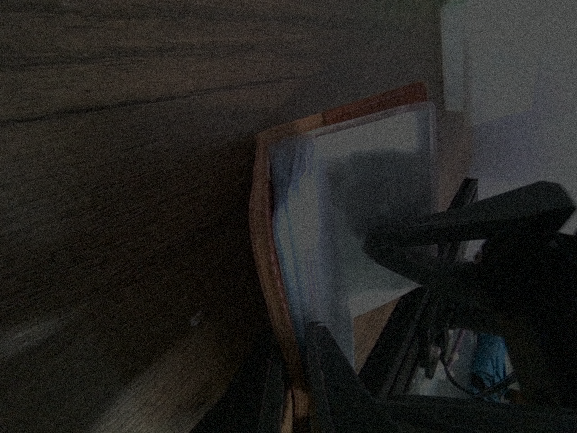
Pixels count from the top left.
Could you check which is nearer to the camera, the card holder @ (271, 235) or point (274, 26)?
the card holder @ (271, 235)

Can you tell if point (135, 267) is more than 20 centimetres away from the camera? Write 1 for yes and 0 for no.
0

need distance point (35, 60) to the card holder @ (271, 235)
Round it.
6 centimetres

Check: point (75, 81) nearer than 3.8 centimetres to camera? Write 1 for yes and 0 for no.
0

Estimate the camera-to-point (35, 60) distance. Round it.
7 centimetres

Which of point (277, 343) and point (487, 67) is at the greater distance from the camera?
point (487, 67)

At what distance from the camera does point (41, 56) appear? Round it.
7 centimetres

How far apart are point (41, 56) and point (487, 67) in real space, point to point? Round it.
36 centimetres

